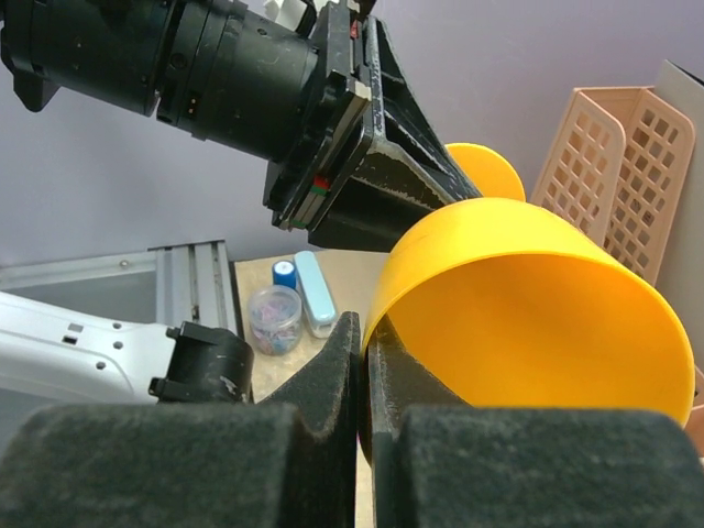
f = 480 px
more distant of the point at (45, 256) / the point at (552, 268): The point at (45, 256).
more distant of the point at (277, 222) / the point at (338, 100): The point at (277, 222).
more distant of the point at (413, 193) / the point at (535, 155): The point at (535, 155).
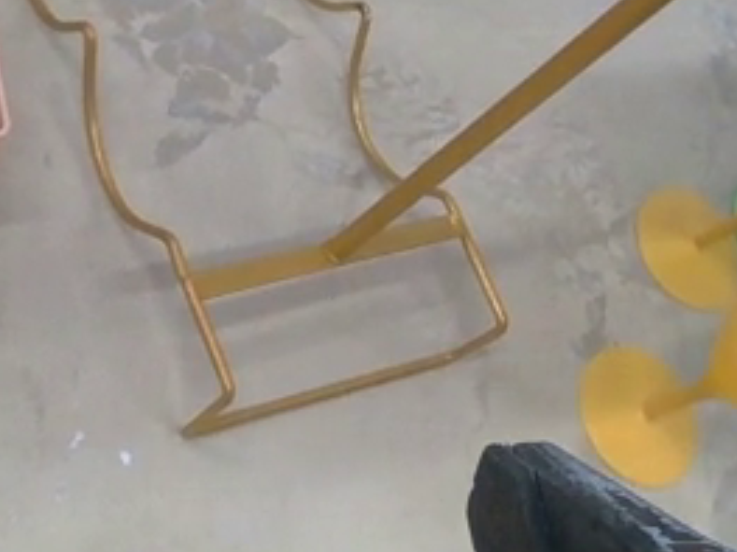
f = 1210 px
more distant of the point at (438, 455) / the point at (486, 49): The point at (486, 49).
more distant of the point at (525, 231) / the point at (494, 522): The point at (525, 231).
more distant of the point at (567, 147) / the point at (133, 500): The point at (567, 147).
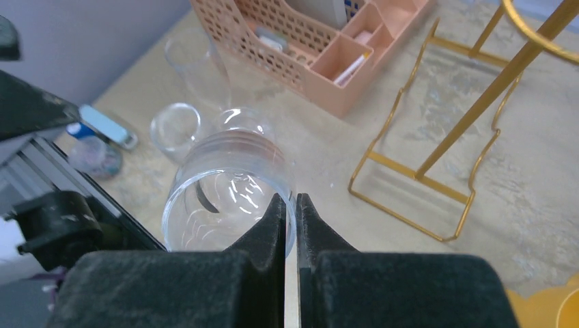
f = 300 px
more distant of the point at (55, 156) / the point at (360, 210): The point at (55, 156).
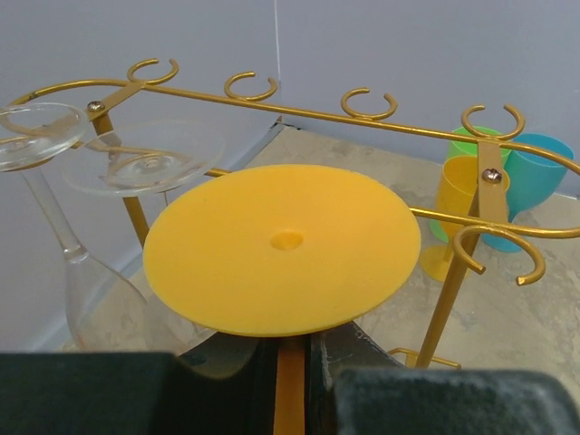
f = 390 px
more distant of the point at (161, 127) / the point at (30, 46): The point at (30, 46).
